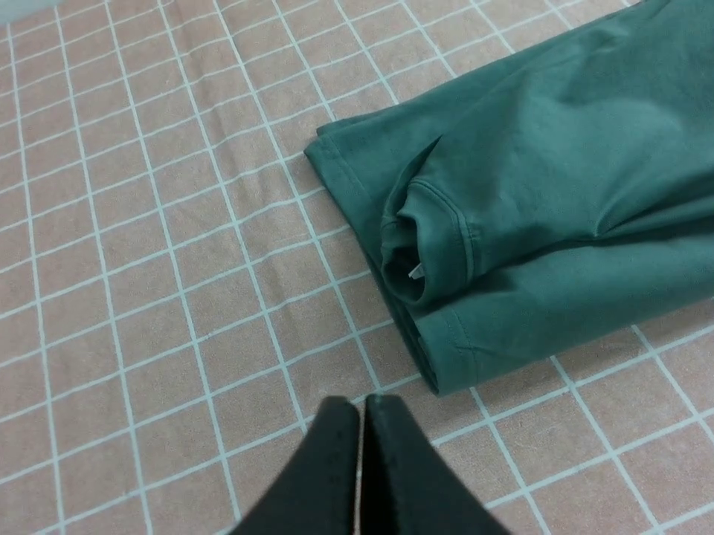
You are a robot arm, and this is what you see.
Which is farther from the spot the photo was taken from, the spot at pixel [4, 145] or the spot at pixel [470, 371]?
the spot at pixel [4, 145]
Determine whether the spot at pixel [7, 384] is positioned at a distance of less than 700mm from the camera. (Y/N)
Y
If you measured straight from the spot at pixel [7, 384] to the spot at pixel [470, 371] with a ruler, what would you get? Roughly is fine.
roughly 291mm
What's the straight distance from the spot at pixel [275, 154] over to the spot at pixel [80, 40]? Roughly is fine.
roughly 254mm
